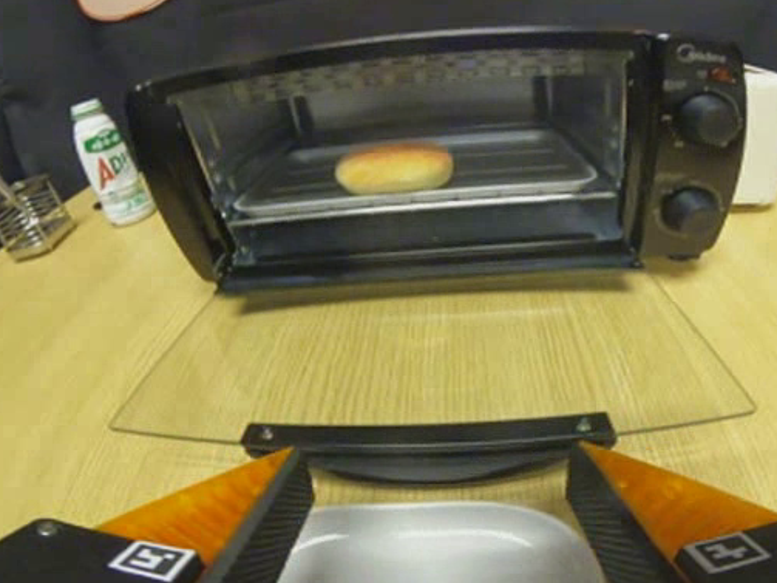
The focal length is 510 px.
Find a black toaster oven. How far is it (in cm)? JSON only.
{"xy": [570, 127], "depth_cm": 37.0}
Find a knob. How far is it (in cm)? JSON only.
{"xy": [708, 115], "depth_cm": 22.9}
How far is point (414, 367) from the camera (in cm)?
26.5
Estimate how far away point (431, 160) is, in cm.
30.8
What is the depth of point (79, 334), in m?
0.334
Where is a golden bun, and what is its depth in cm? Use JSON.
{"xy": [385, 169], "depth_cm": 30.5}
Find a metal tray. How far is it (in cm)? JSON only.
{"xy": [516, 161], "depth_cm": 35.5}
